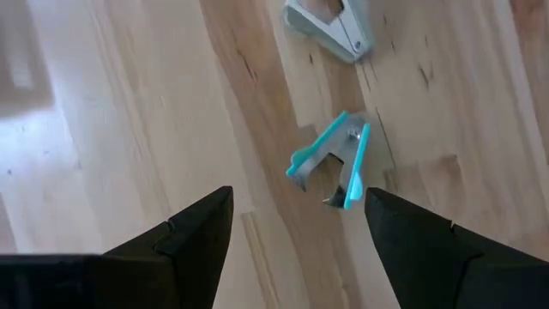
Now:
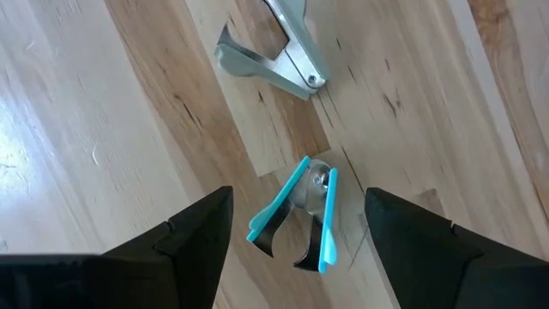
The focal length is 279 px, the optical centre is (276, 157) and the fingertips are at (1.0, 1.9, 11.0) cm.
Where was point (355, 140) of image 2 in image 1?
[388, 104]
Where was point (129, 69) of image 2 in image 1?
[202, 26]
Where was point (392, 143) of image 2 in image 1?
[421, 111]
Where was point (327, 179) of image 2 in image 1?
[359, 133]
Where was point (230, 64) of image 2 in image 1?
[294, 22]
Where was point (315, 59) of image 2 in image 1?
[363, 28]
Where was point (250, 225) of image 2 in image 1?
[292, 159]
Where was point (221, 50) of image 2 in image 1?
[287, 10]
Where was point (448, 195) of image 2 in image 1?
[466, 162]
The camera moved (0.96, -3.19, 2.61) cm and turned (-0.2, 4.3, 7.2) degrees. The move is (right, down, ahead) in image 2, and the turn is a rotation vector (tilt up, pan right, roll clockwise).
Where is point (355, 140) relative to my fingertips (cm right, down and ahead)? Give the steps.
Match in image 1: (388, 104)
Lens distortion: small
Without the rotation = (388, 104) rotated by (0.2, -4.3, -7.2) degrees = (357, 92)
Shift in y = 92 - 140 = -48 px
Pixels from centre = 92 - 157 = -65 px
Depth = (focal length * move down - pixels from centre * move ahead) / shift = (279 * (-3.19) - (-65) * 2.61) / (-48) = (-890.01 - (-169.65)) / (-48) = -720.36 / (-48) = 15.0 cm
Right of the camera = (x - centre x) * depth / focal length = (355 - 276) * 15.0 / 279 = 4.2 cm
Down from the camera = (y - centre y) * depth / focal length = (140 - 157) * 15.0 / 279 = -0.9 cm
From the fingertips = (right, down, depth) - fingertips = (4.2, -0.9, 15.0) - (1.0, 1.9, 11.0) = (3.2, -2.8, 4.0) cm
Between the fingers? no
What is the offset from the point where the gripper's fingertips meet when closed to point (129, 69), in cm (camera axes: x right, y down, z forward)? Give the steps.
Match in image 1: (202, 26)
Lens distortion: small
Without the rotation = (202, 26) rotated by (0.2, -4.3, -7.2) degrees = (162, 33)
Shift in y = 33 - 69 = -36 px
Pixels from centre = 33 - 157 = -124 px
Depth = (focal length * move down - pixels from centre * move ahead) / shift = (279 * (-3.19) - (-124) * 2.61) / (-36) = (-890.01 - (-323.64)) / (-36) = -566.37 / (-36) = 15.7 cm
Right of the camera = (x - centre x) * depth / focal length = (129 - 276) * 15.7 / 279 = -8.3 cm
Down from the camera = (y - centre y) * depth / focal length = (69 - 157) * 15.7 / 279 = -5.0 cm
From the fingertips = (right, down, depth) - fingertips = (-8.3, -5.0, 15.7) - (1.0, 1.9, 11.0) = (-9.3, -6.9, 4.7) cm
Between the fingers? no
